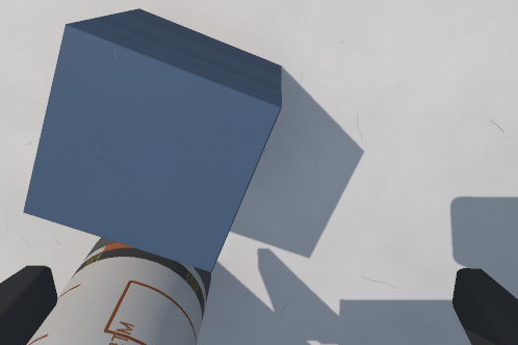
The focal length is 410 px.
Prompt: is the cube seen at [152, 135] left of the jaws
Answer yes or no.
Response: Yes.

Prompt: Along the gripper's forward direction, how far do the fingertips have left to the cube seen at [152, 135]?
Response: 2.4 centimeters forward.

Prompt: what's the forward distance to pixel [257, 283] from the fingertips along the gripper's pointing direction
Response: Close to 8.3 centimeters.

